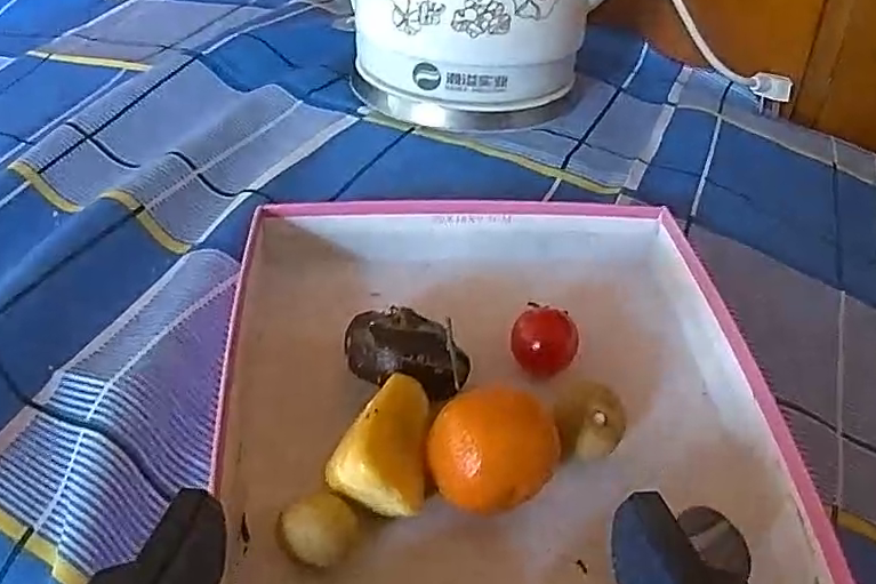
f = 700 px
**Suppose a straight sweep across the picture passes the small red fruit located at [543, 337] and then the yellow wedge. Does it end on the left or right side?**
left

**If this photo were printed on thin paper and held up to a light, would the yellow wedge look to the left or right of the small red fruit located at [543, 337] when seen from the back?**
right

**Looking from the bottom of the picture upward, is the yellow wedge seen earlier than the small red fruit located at [543, 337]?**
yes

**Cutting away the image from the top down, is the yellow wedge gone before the small red fruit located at [543, 337]?**
no

